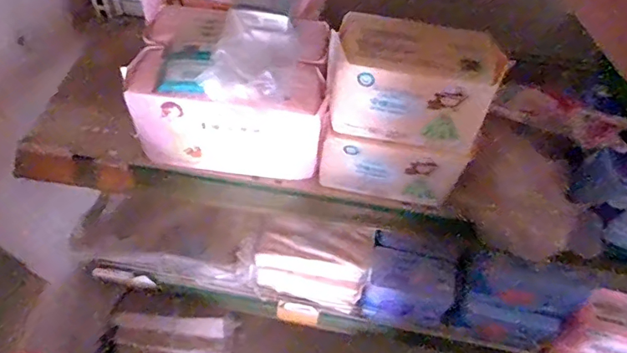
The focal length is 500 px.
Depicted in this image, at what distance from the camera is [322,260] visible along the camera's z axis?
0.873 m

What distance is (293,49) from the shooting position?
61.8cm

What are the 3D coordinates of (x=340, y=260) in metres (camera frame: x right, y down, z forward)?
(0.048, 0.147, 0.873)

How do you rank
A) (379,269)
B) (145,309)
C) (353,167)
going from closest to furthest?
(353,167) < (379,269) < (145,309)

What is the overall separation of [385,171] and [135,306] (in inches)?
33.16

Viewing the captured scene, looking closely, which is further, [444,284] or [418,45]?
[444,284]

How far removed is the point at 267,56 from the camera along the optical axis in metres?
0.618

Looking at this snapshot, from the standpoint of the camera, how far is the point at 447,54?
20.39 inches

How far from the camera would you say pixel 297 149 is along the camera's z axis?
2.067 ft

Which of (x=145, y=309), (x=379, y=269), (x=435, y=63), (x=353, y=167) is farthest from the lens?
(x=145, y=309)

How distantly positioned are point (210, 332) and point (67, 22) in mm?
783

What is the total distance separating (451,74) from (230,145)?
0.284 m

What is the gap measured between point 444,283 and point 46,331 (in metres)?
0.843

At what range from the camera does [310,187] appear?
26.55 inches

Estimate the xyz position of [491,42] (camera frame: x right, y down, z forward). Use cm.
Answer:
(18.9, -14.2, 52.7)

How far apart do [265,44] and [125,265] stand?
58.7 cm

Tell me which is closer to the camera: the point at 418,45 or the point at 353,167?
the point at 418,45

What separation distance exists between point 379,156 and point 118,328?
881 millimetres

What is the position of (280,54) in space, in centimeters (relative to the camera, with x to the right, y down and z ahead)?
(-4.1, -15.2, 61.9)

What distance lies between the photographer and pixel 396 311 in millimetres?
951

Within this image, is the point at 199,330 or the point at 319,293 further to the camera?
the point at 199,330

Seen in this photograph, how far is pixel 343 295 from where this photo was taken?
3.098 ft

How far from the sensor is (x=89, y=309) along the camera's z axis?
1150 millimetres
